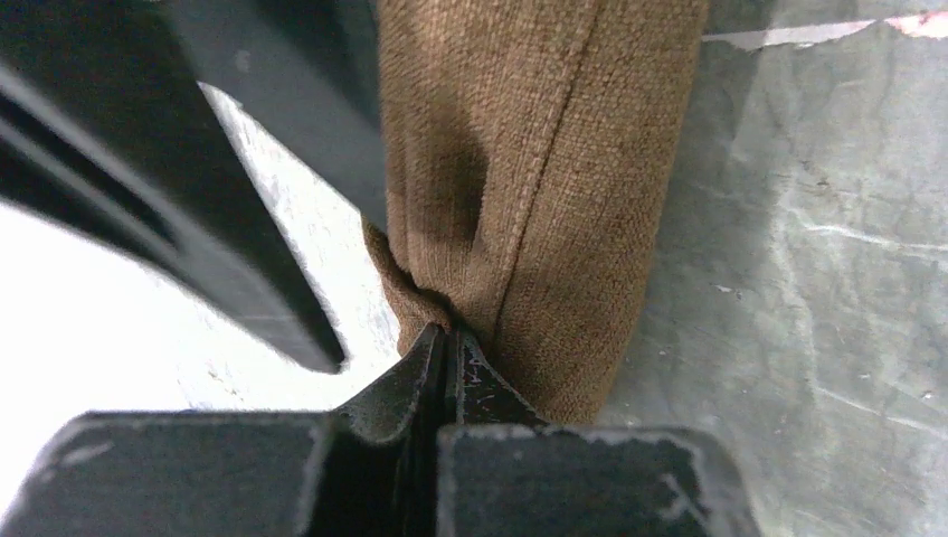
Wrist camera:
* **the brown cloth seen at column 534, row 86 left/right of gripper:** right
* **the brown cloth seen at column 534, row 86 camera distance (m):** 0.080
